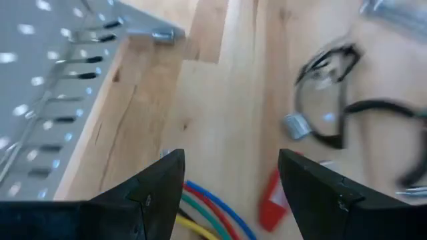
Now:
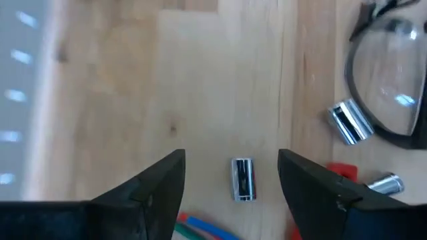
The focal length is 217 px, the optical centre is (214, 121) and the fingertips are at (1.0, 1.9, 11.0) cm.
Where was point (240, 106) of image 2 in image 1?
[229, 114]
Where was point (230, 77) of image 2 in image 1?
[223, 98]
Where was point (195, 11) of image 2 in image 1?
[204, 61]
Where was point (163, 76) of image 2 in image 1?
[181, 95]
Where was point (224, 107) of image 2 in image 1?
[219, 114]
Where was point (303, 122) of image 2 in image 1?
[268, 125]
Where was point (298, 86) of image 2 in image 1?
[265, 105]
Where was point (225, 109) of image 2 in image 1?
[219, 116]
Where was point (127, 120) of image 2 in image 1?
[154, 119]
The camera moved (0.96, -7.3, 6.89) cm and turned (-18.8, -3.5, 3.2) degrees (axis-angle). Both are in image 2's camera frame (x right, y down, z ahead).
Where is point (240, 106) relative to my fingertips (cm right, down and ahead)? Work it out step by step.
Same point in image 1: (229, 114)
Lens distortion: small
With the camera's turn undone = (229, 114) rotated by (18.8, 3.5, -3.2) degrees = (241, 38)
Parallax in y = 38 - 106 = -68 px
Pixels from centre = 38 - 121 = -83 px
Depth = (focal length * move down - pixels from centre * move ahead) / parallax = (217 * (-7.3) - (-83) * 6.89) / (-68) = (-1584.1 - (-571.87)) / (-68) = -1012.23 / (-68) = 14.9 cm
Right of the camera = (x - centre x) * depth / focal length = (240 - 214) * 14.9 / 217 = 1.8 cm
Down from the camera = (y - centre y) * depth / focal length = (106 - 121) * 14.9 / 217 = -1.0 cm
Offset = (right, down, depth) - fingertips = (1.8, -1.0, 14.9) - (1.0, 1.9, 11.0) = (0.8, -2.9, 3.9) cm
Between the fingers? no
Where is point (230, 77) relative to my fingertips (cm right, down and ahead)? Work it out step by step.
Same point in image 1: (223, 98)
Lens distortion: small
With the camera's turn undone = (223, 98) rotated by (18.8, 3.5, -3.2) degrees = (234, 19)
Parallax in y = 19 - 77 = -58 px
Pixels from centre = 19 - 121 = -102 px
Depth = (focal length * move down - pixels from centre * move ahead) / parallax = (217 * (-7.3) - (-102) * 6.89) / (-58) = (-1584.1 - (-702.78)) / (-58) = -881.32 / (-58) = 15.2 cm
Right of the camera = (x - centre x) * depth / focal length = (230 - 214) * 15.2 / 217 = 1.1 cm
Down from the camera = (y - centre y) * depth / focal length = (77 - 121) * 15.2 / 217 = -3.1 cm
Offset = (right, down, depth) - fingertips = (1.1, -3.1, 15.2) - (1.0, 1.9, 11.0) = (0.1, -5.0, 4.2) cm
Between the fingers? no
